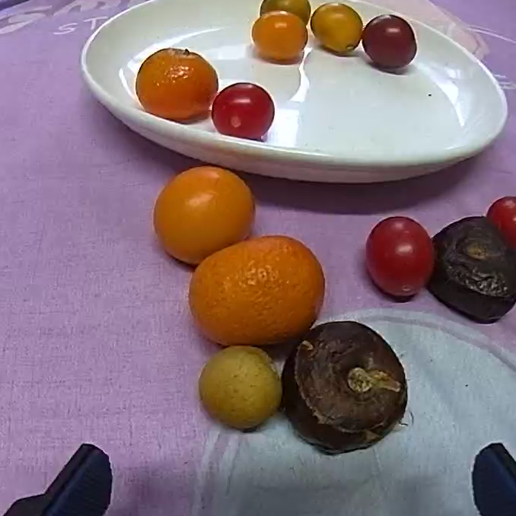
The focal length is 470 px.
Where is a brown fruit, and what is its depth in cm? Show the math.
Pixel: (342, 380)
Edge pixels: (302, 338), (381, 437)
Apparent span = √((381 − 302)² + (437 − 338)²) = 127 px
Physical span ≈ 4.0 cm
Distance = focal length × physical span / apparent span = 470 × 4.0 / 127 = 14.8 cm
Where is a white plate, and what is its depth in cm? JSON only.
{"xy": [350, 122], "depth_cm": 24.7}
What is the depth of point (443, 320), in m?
0.18
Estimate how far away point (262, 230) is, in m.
0.20
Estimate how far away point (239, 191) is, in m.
0.17
